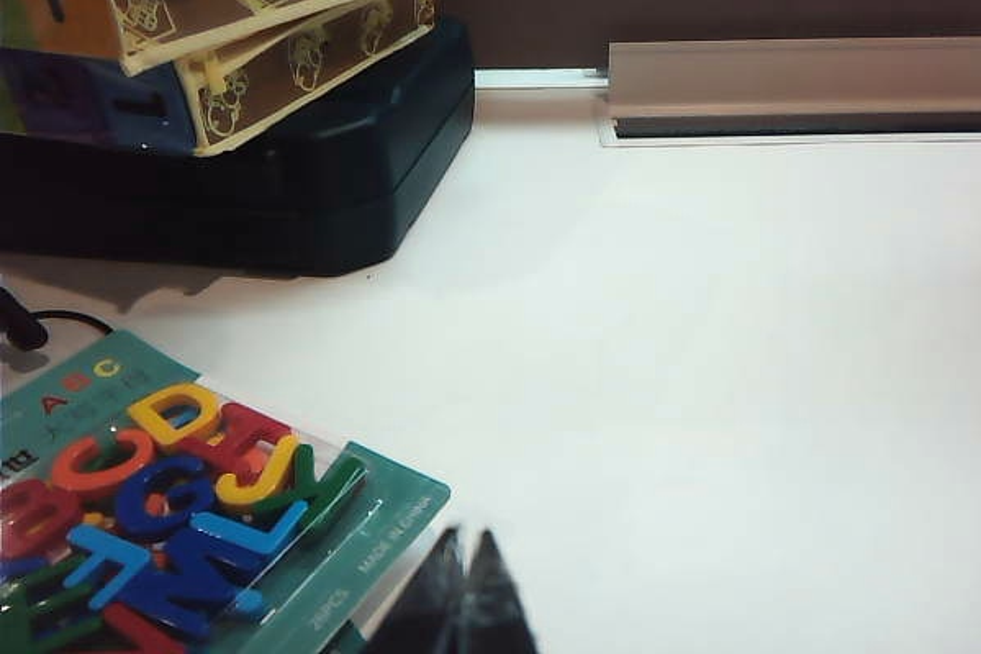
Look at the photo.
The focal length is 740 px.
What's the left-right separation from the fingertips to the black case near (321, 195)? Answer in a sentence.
The lateral move that lines the hand up with the black case near (321, 195) is 11 cm left.
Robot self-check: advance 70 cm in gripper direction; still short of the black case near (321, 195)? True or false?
false
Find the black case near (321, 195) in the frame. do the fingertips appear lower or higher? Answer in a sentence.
In the frame, the fingertips appear lower than the black case near (321, 195).
